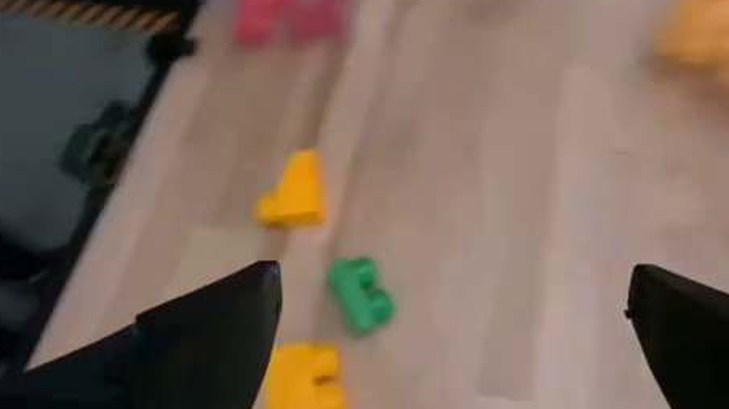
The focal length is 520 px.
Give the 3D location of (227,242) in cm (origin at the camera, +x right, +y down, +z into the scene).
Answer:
(-12.5, 3.4, 49.3)

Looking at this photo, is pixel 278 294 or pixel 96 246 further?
pixel 96 246

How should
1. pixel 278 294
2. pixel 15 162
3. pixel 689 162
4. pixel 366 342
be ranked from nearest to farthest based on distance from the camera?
pixel 278 294 → pixel 366 342 → pixel 689 162 → pixel 15 162

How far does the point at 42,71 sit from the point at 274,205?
1.591 meters

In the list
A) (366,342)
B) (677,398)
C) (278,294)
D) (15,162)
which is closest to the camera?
(677,398)

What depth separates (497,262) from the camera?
1.500 feet

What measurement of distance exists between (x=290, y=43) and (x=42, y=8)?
1.659 meters

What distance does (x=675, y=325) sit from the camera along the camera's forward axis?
0.285 ft

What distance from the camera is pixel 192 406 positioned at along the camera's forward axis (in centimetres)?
7.5

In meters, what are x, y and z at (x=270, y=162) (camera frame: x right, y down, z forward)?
(-0.091, -0.042, 0.523)

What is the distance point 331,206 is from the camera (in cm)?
49.7

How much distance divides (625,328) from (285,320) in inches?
11.53

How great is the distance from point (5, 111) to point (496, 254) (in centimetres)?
171.4

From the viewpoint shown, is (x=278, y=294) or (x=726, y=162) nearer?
(x=278, y=294)

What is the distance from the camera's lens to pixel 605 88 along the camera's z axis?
51.8 cm

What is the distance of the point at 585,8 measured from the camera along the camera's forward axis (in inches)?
22.15

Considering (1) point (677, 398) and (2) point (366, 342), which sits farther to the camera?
(2) point (366, 342)

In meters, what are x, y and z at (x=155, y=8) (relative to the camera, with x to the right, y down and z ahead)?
(-0.691, -0.654, 1.768)

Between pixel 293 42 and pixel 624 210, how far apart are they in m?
0.391

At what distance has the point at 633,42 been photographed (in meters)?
0.538

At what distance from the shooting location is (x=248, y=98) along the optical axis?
0.557 metres

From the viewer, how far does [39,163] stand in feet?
5.092

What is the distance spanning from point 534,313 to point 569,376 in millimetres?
57
